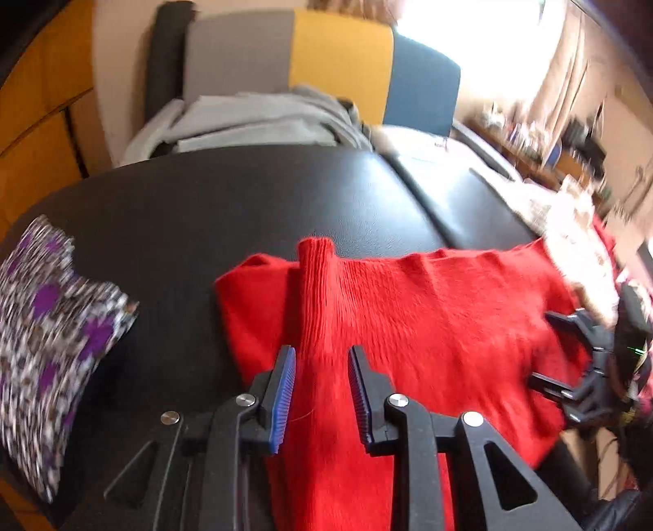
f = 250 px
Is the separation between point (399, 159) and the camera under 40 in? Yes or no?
yes

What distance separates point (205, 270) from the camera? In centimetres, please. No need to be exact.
about 22 cm

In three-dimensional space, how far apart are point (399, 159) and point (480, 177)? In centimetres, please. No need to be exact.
about 24 cm

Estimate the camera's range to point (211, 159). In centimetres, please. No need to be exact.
about 34 cm

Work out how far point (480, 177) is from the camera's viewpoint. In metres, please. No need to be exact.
about 0.48 m

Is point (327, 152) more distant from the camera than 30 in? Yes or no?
no

